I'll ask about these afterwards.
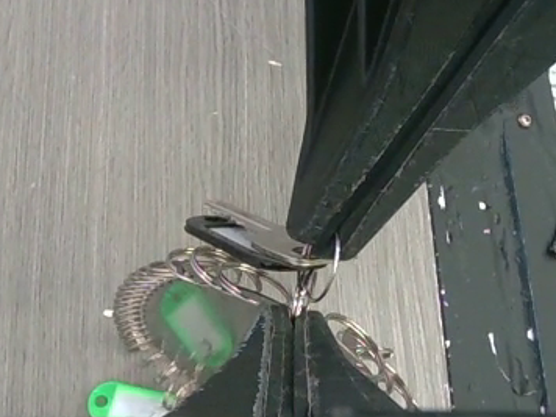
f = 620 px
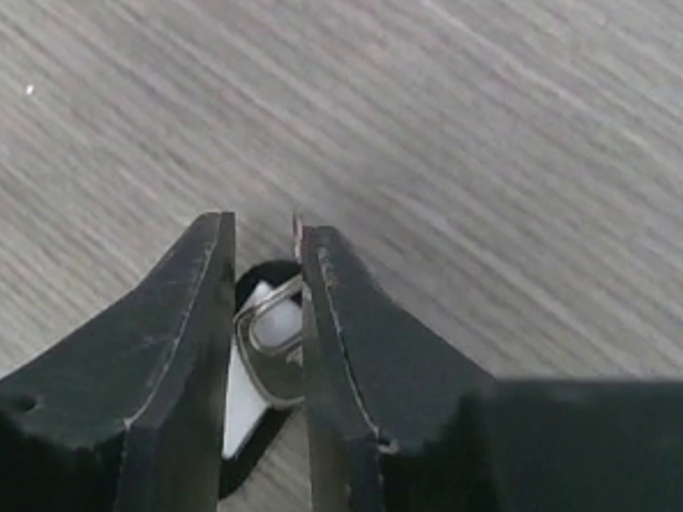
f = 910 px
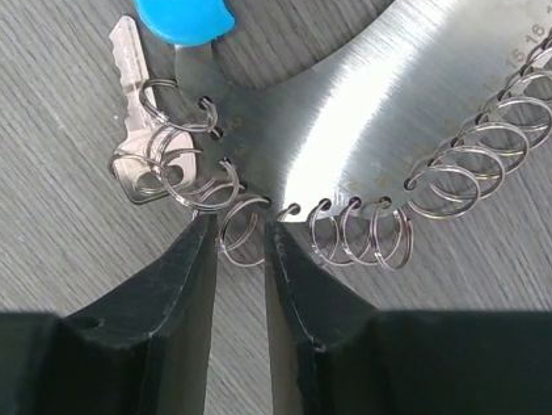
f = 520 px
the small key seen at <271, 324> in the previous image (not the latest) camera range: 17.1 cm.
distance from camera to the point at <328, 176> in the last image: 16.3 cm.
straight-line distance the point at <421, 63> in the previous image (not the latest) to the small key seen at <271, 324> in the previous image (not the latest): 5.9 cm.
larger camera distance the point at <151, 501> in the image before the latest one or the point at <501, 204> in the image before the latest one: The point at <501, 204> in the image before the latest one.
